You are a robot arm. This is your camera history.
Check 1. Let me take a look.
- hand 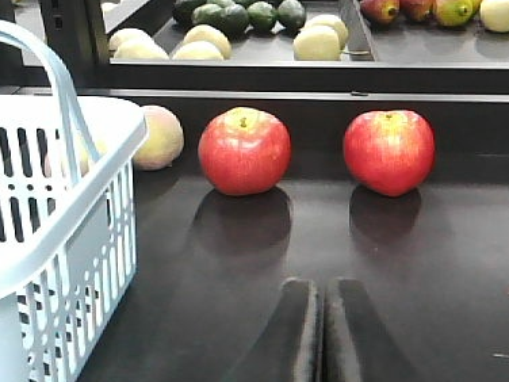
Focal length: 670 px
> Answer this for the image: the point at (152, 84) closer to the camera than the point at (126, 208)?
No
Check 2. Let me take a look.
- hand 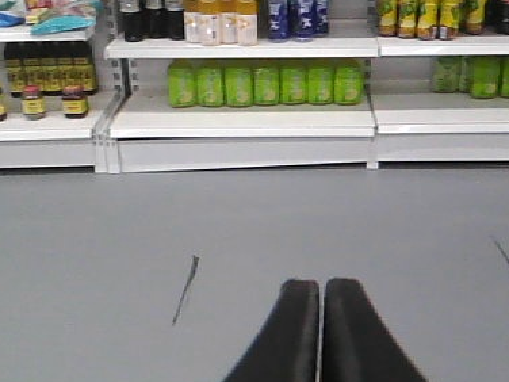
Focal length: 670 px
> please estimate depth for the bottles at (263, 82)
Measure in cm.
About 241.1 cm
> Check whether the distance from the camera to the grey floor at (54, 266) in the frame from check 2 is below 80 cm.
No
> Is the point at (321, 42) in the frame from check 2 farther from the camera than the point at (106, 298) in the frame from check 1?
Yes
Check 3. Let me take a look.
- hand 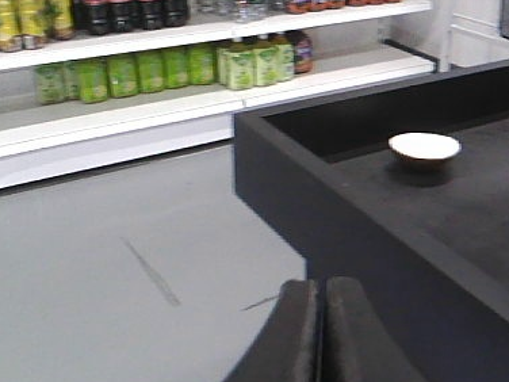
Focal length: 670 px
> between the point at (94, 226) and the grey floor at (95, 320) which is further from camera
The point at (94, 226)
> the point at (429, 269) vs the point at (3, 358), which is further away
The point at (3, 358)
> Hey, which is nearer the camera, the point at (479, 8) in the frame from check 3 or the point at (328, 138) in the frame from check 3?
The point at (328, 138) in the frame from check 3
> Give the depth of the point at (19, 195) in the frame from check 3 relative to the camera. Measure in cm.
About 232.1 cm
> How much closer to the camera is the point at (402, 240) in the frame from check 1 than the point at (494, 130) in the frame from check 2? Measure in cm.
150.6 cm
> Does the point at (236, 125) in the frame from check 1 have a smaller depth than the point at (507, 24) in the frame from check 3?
Yes
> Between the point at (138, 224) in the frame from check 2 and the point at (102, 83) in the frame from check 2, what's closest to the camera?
The point at (138, 224) in the frame from check 2
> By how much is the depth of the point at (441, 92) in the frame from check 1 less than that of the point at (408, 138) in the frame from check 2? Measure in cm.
129.9 cm
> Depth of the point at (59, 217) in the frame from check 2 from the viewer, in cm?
About 213.3 cm
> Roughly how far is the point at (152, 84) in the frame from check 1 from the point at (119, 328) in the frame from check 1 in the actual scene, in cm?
About 47.1 cm
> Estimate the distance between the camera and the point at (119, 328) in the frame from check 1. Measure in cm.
About 54.9 cm
